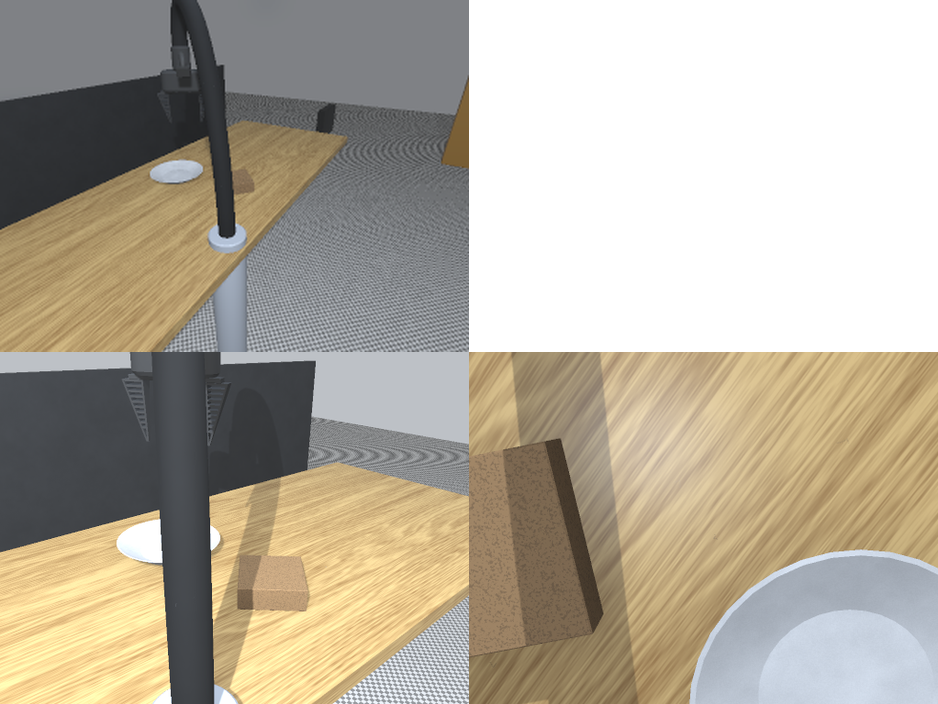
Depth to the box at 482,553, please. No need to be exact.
318 mm
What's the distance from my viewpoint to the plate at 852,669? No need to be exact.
358 mm
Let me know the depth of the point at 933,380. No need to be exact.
332 mm
